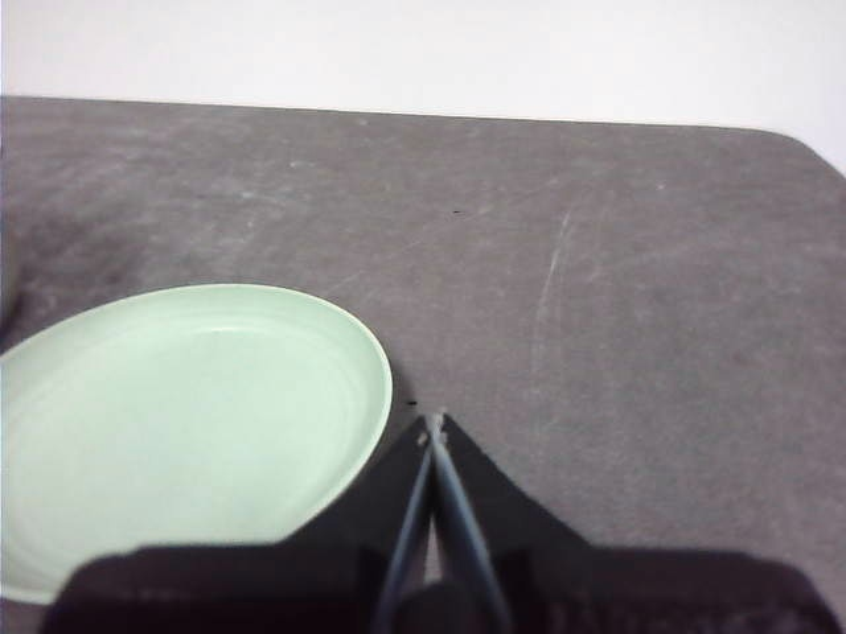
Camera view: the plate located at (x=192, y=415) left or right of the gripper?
left
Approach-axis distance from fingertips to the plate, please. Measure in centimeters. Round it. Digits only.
14
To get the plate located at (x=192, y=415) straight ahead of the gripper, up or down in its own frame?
down
